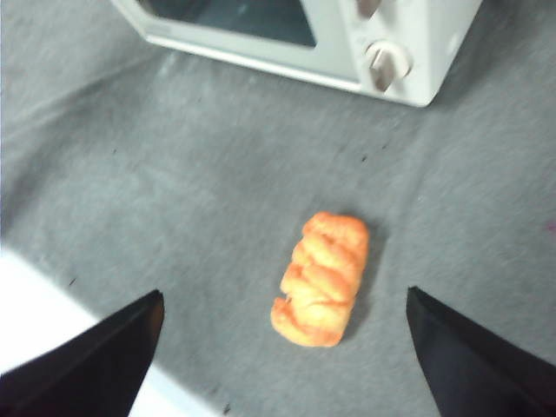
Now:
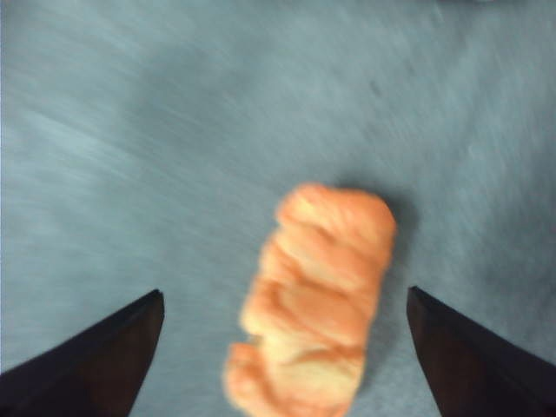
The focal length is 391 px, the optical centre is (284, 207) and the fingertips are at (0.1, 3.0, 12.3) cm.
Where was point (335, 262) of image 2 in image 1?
[332, 254]
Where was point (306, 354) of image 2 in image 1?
[315, 302]
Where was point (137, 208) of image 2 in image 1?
[218, 227]
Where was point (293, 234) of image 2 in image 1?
[309, 239]
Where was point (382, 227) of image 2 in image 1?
[360, 236]
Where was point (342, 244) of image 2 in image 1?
[337, 244]
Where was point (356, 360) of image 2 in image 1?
[344, 308]
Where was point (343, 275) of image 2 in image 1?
[337, 261]
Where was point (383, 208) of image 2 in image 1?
[362, 226]
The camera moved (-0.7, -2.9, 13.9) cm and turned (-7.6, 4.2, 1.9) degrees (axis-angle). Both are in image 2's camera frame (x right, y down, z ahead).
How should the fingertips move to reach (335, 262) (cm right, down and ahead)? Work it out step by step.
Match in image 1: (332, 254)
Lens distortion: small
Without the rotation = (332, 254) rotated by (7.6, -4.2, -1.9) degrees = (304, 201)
Disparity in y = 201 - 262 = -61 px
Pixels from centre = 201 - 207 = -6 px
Depth = (focal length · move down - pixels from centre · move ahead) / disparity = (391 · (-2.9) - (-6) · 13.9) / (-61) = (-1133.9 - (-83.4)) / (-61) = -1050.5 / (-61) = 17.2 cm
Right of the camera = (x - centre x) · depth / focal length = (335 - 284) · 17.2 / 391 = 2.2 cm
Down from the camera = (y - centre y) · depth / focal length = (262 - 207) · 17.2 / 391 = 2.4 cm
From the fingertips = (right, down, depth) - fingertips = (2.2, 2.4, 17.2) - (0.1, 3.0, 12.3) = (2.1, -0.6, 4.9) cm
Between the fingers? no
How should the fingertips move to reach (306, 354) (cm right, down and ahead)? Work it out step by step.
Match in image 1: (315, 302)
Lens distortion: small
Without the rotation = (315, 302) rotated by (7.6, -4.2, -1.9) degrees = (288, 248)
Disparity in y = 248 - 354 = -106 px
Pixels from centre = 248 - 207 = 41 px
Depth = (focal length · move down - pixels from centre · move ahead) / disparity = (391 · (-2.9) - 41 · 13.9) / (-106) = (-1133.9 - 569.9) / (-106) = -1703.8 / (-106) = 16.1 cm
Right of the camera = (x - centre x) · depth / focal length = (306 - 284) · 16.1 / 391 = 0.9 cm
Down from the camera = (y - centre y) · depth / focal length = (354 - 207) · 16.1 / 391 = 6.1 cm
From the fingertips = (right, down, depth) - fingertips = (0.9, 6.1, 16.1) - (0.1, 3.0, 12.3) = (0.8, 3.1, 3.8) cm
Between the fingers? no
